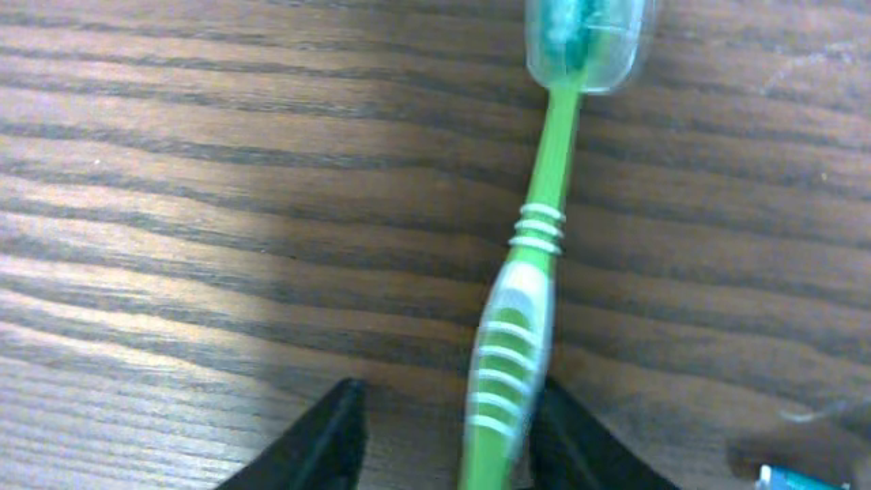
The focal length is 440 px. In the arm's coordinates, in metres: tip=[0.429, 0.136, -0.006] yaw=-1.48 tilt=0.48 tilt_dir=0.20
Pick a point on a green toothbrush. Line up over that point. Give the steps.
Green toothbrush: pixel (585, 33)
Spot straight below the gripper: (435, 394)
Error right in the image ≈ 0.031 m
Error up in the image ≈ 0.080 m
Image right, in the arm's axes = (cos(yaw), sin(yaw)) = (cos(-1.48), sin(-1.48)) = (0.091, -0.996)
Image up, in the arm's axes = (-sin(yaw), cos(yaw)) = (0.996, 0.091)
Move = error right × image right + error up × image up = 0.031 × (0.091, -0.996) + 0.080 × (0.996, 0.091) = (0.083, -0.024) m
Target = tip + move = (0.429, 0.136) + (0.083, -0.024) = (0.512, 0.112) m
Length of the move = √(0.083² + (-0.024)²) = 0.086 m
Lined up before the move (within 0.02 m)? 0.086 ≥ 0.02, so no
